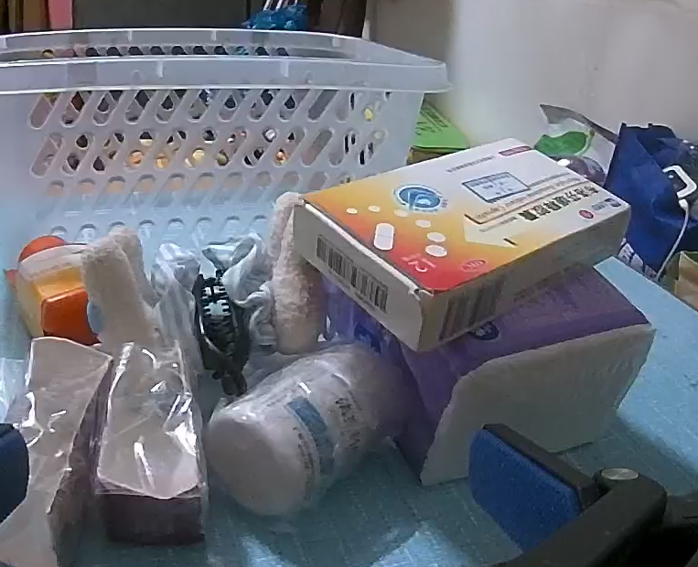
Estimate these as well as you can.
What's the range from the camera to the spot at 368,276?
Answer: 228 mm
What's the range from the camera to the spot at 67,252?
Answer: 320 mm
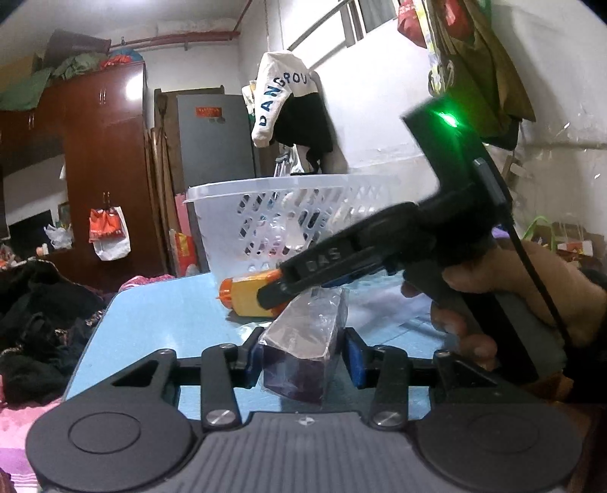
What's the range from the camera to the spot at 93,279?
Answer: 1957 mm
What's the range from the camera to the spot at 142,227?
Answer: 2099 mm
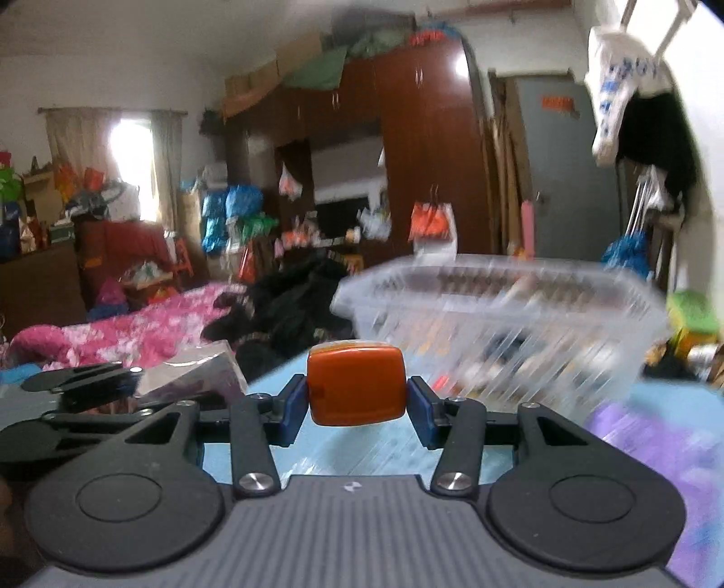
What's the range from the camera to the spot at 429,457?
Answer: 257 mm
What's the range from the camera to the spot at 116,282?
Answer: 2285 mm
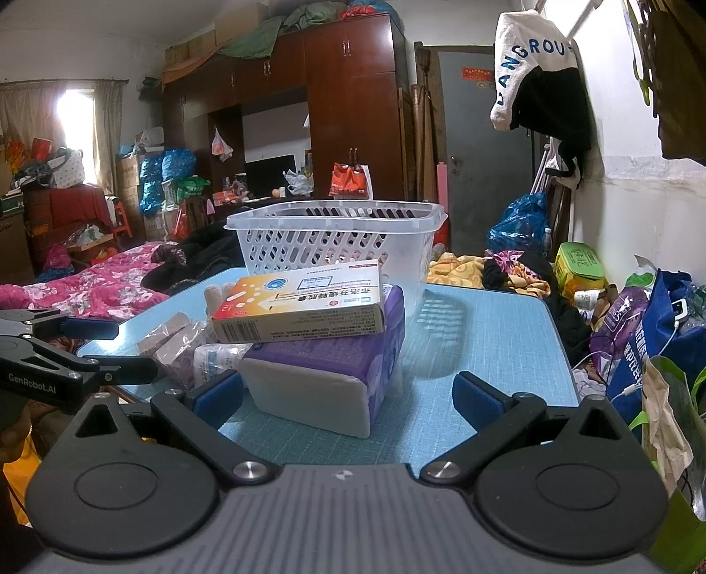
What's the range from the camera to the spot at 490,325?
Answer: 413 mm
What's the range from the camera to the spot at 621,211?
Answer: 789 mm
